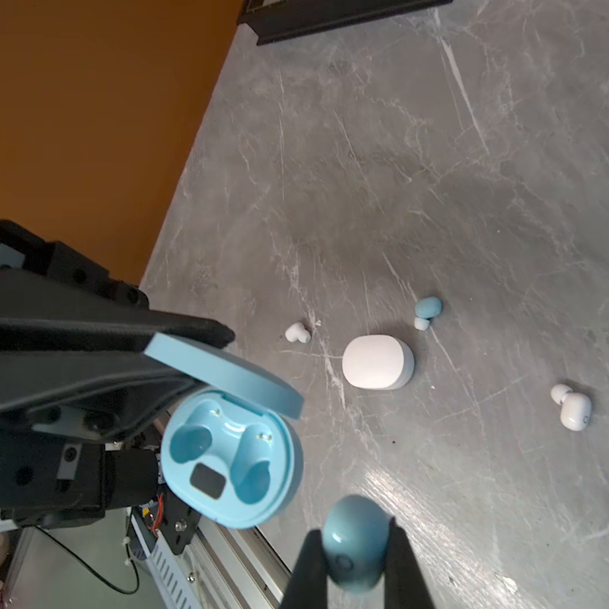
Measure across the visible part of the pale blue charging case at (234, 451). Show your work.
Real span ≈ 5.9 cm
Edge pixels: (220, 351), (246, 528)
Apparent span = √((246 − 220)² + (528 − 351)²) = 179 px
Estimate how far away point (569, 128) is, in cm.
27.5
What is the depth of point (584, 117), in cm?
27.0
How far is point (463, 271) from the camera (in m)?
0.302
